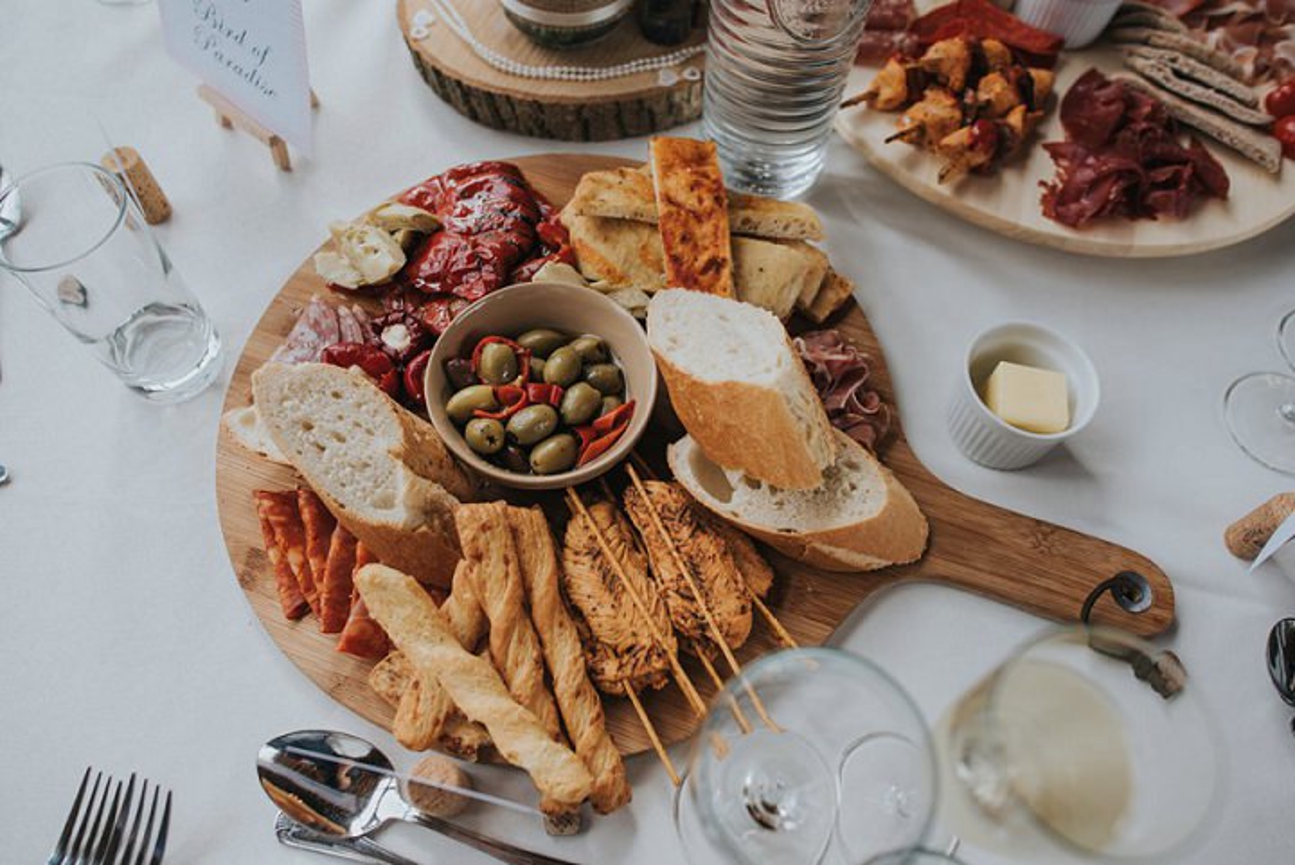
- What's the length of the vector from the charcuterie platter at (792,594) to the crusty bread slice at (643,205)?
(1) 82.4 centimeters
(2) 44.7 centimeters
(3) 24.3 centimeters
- 3
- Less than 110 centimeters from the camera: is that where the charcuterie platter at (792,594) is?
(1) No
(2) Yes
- 2
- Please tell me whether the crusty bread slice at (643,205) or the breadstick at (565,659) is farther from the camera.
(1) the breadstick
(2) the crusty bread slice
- 2
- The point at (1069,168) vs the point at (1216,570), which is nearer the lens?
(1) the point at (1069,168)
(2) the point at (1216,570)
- 2
